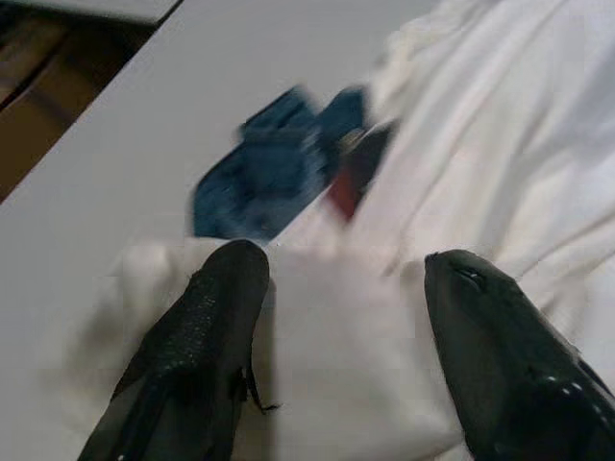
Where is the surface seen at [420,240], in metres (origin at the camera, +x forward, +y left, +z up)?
(0.121, -0.035, -0.003)

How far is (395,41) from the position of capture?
27.4cm

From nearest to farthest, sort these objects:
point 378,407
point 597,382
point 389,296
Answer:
point 597,382 < point 378,407 < point 389,296

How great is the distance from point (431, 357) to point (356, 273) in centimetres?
3.6

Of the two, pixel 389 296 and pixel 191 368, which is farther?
pixel 389 296

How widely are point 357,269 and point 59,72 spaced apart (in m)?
1.046

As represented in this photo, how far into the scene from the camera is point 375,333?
0.326 feet

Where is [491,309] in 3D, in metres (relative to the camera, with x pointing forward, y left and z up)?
(0.071, -0.033, -0.014)

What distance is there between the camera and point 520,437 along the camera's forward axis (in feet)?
0.204

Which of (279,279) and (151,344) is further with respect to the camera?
(279,279)

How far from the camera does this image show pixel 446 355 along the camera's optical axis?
0.087 metres

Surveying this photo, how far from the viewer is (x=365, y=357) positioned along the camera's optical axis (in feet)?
0.304

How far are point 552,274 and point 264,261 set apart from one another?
81 millimetres

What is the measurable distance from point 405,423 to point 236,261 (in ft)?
0.161

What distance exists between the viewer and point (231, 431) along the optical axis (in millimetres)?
69

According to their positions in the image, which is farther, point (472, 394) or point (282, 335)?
point (282, 335)

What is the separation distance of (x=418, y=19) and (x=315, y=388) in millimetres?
281

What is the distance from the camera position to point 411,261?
0.398ft

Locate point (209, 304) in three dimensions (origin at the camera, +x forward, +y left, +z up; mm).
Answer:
(70, 18, -13)

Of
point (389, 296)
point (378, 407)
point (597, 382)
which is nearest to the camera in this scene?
point (597, 382)

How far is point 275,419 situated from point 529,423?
0.054 m

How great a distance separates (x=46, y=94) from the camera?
35.39 inches

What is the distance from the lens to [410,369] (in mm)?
89
